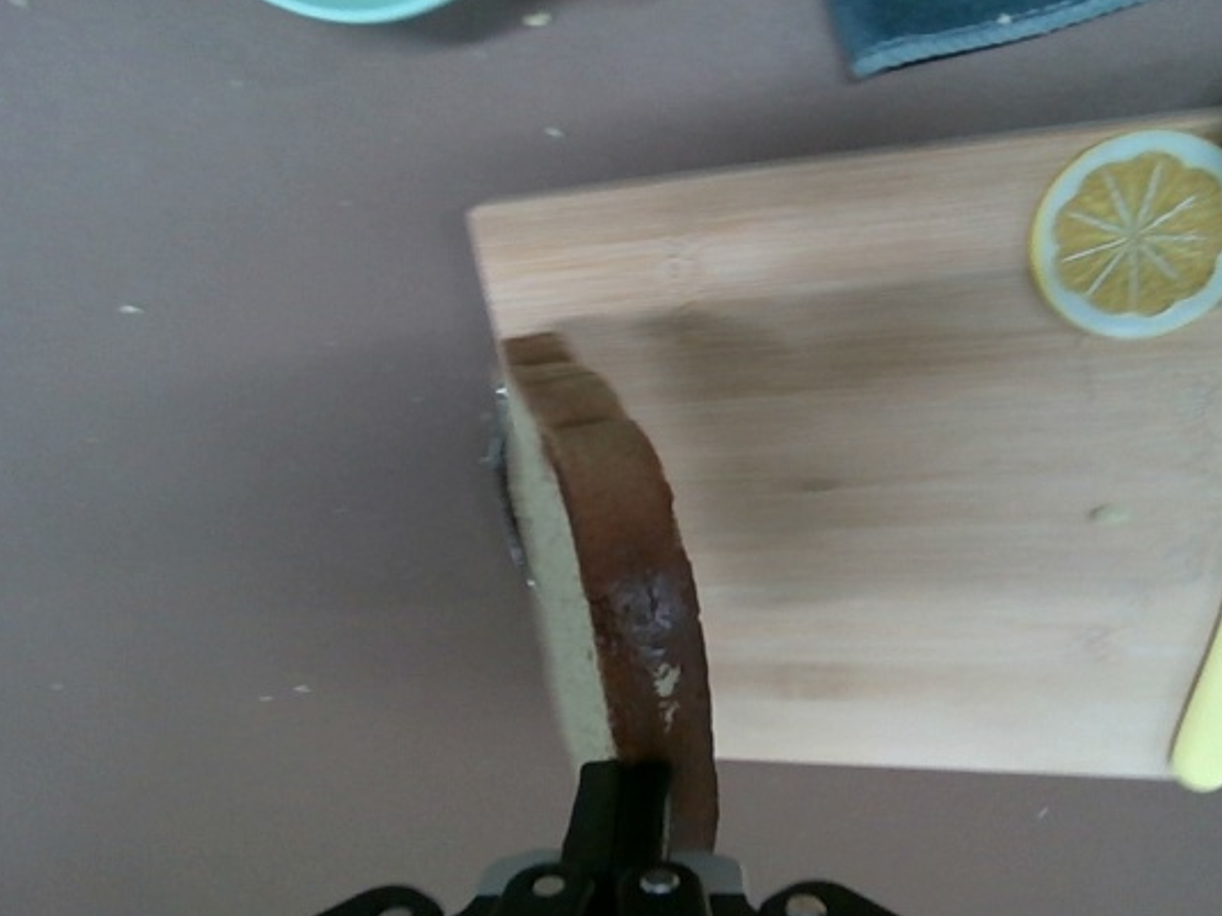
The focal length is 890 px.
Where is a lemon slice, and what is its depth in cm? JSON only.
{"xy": [1145, 229], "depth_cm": 24.8}
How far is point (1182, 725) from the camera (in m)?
0.322
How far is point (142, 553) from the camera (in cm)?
41.5
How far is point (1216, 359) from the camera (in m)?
0.262
